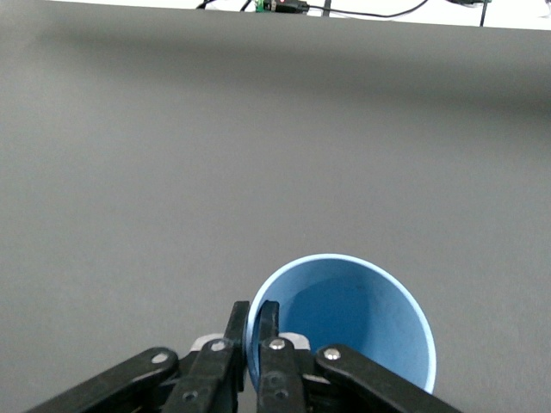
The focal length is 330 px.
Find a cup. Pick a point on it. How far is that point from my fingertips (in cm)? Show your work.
Where the fingertips would meet: pixel (257, 336), depth: about 16.4 cm
Cup: pixel (344, 331), depth: about 19.0 cm
Forward = object depth - fingertip depth = 19.0 - 16.4 = 2.6 cm
Right of the fingertips: about 4.8 cm
Down from the fingertips: about 0.7 cm
Total distance = sqrt(forward^2 + right^2 + down^2) = sqrt(2.6^2 + 4.8^2 + 0.7^2) = 5.5 cm
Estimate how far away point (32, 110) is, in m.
0.422
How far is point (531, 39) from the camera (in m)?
0.472
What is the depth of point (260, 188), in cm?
34.5
